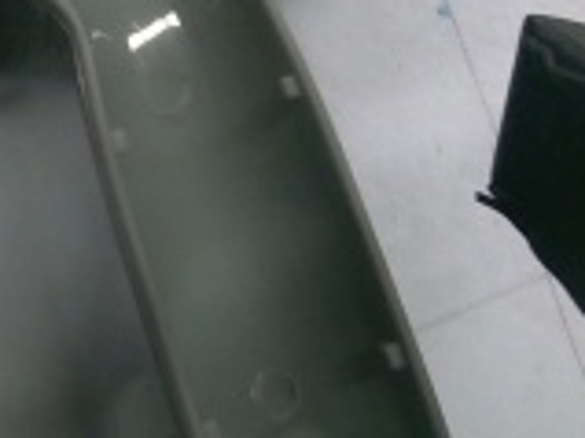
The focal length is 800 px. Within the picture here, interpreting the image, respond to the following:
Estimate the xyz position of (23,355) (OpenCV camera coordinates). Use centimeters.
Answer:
(-4.0, 2.0, 11.5)

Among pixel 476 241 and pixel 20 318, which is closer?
pixel 20 318

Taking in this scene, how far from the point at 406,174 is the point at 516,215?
0.035 meters

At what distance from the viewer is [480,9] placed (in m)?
0.147

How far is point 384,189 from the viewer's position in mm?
138

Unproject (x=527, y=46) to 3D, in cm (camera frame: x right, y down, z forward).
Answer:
(2.8, -2.1, 10.0)

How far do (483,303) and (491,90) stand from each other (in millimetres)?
37

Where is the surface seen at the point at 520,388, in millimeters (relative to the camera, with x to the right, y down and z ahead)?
(37, 28, 146)

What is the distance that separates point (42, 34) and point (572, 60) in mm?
74

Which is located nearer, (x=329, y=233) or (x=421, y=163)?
(x=329, y=233)

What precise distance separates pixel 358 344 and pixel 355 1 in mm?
63

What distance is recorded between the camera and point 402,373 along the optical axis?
0.101 meters

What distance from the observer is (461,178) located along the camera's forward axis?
144 millimetres

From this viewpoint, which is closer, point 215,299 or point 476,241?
point 215,299

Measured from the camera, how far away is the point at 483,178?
14.6cm

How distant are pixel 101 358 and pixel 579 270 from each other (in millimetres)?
67

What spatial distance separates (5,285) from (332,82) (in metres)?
0.062

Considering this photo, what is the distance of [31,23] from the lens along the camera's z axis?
0.117m

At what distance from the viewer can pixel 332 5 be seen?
0.446ft

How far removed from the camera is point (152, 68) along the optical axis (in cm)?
10.3

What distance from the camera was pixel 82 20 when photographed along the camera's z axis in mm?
97
